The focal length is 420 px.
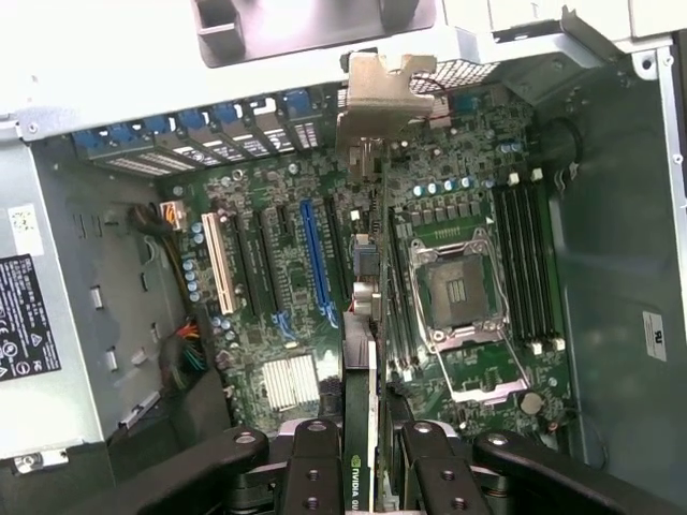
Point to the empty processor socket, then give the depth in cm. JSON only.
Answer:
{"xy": [457, 285], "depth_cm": 37.0}

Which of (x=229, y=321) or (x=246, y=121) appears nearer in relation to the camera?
(x=246, y=121)

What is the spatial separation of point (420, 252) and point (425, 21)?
0.664 feet

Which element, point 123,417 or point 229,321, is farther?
point 229,321

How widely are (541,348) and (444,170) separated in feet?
0.569

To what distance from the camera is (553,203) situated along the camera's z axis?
36.1cm

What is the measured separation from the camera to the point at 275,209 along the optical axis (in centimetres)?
36.1

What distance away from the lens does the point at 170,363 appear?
305 millimetres

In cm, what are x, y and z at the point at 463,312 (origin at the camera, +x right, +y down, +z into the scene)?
(10.6, 4.4, 37.2)

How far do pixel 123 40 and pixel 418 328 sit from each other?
0.360 meters

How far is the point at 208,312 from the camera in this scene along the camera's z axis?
1.207ft

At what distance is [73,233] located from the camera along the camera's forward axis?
0.776 ft

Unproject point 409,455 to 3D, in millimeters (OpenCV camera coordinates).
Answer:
(16, 45, 99)

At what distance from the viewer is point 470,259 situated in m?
0.368

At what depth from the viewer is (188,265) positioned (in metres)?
0.361

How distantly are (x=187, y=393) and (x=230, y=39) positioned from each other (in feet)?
0.911

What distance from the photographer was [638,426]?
0.975 feet

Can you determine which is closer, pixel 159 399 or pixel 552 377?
pixel 159 399

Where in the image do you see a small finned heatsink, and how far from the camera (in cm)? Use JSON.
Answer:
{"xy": [290, 381], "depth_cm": 37.2}
